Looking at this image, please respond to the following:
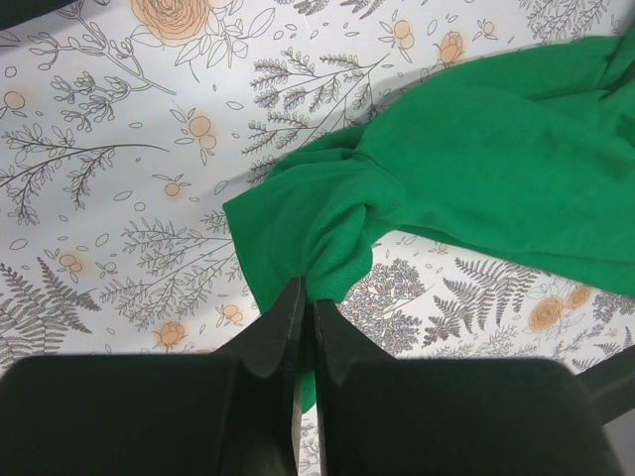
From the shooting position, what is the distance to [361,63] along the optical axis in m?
0.243

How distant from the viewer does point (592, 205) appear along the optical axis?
0.316 meters

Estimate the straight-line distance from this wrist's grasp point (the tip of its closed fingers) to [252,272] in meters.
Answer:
0.057

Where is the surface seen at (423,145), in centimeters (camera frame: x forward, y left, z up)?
(25.9, -7.6, 6.4)

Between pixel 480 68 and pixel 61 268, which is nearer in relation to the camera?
pixel 61 268

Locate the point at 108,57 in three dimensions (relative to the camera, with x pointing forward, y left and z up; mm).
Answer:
(205, 107, 98)

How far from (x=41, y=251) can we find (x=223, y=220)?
110 millimetres

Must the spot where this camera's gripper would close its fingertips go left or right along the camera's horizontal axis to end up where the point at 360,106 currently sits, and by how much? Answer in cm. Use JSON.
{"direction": "right", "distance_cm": 3.5}

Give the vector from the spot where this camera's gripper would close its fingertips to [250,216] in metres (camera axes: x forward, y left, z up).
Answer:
(0.062, 0.031, 0.031)

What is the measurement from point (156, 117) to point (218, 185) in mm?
53

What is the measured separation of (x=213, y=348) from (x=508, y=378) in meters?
0.285

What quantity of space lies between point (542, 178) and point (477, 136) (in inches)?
2.83

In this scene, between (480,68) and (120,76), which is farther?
(480,68)

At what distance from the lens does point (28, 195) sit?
0.721 feet

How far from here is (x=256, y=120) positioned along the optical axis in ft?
0.782

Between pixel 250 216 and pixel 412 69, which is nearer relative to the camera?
pixel 250 216

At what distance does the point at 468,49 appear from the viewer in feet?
0.847

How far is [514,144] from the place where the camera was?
0.912ft

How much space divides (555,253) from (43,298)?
0.403m

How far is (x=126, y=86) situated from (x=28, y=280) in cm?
13.4

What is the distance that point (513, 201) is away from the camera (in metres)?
0.299

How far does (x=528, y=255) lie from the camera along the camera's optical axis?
1.121ft

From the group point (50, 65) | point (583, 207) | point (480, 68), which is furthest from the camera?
point (583, 207)

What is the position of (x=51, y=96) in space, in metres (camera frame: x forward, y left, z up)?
(0.205, 0.138, 0.077)

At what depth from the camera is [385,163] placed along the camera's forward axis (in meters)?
0.253

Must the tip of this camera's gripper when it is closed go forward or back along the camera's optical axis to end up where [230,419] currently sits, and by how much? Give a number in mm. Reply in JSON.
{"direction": "back", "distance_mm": 116}

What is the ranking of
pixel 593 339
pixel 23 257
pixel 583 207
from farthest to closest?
pixel 593 339
pixel 583 207
pixel 23 257
